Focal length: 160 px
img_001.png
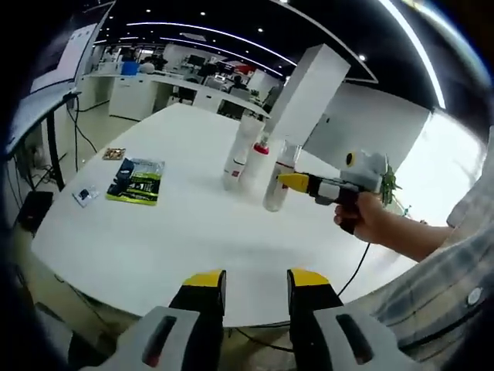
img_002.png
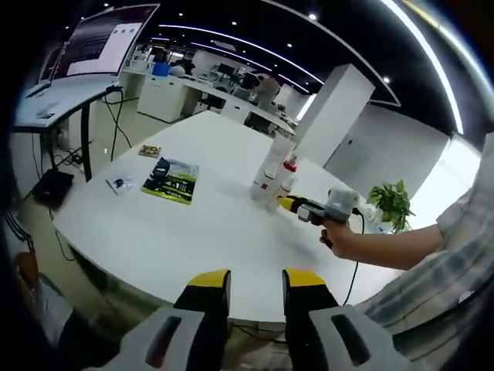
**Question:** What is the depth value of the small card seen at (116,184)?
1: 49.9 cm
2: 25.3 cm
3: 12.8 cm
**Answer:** 2

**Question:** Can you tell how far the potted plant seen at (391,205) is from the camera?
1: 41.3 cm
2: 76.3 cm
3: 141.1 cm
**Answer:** 2

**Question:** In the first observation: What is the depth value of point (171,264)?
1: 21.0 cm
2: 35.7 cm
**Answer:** 1

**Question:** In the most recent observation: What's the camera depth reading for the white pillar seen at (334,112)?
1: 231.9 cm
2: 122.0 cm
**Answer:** 1

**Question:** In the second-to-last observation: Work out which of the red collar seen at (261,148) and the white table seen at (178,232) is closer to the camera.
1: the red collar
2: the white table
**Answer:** 2

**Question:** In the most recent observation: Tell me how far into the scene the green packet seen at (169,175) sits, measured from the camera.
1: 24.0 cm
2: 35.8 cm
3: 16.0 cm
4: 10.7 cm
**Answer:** 2

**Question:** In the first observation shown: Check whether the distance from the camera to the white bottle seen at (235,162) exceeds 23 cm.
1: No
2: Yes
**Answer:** 2

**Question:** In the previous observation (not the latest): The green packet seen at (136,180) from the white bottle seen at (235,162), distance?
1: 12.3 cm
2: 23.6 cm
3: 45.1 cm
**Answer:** 2

